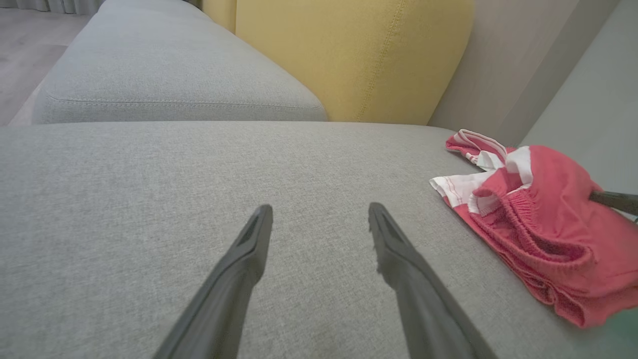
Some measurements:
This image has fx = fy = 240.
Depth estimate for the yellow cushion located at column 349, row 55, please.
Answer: 580 mm
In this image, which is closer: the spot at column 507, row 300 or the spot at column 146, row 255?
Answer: the spot at column 146, row 255
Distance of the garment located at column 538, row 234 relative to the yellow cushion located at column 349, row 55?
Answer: 539 mm
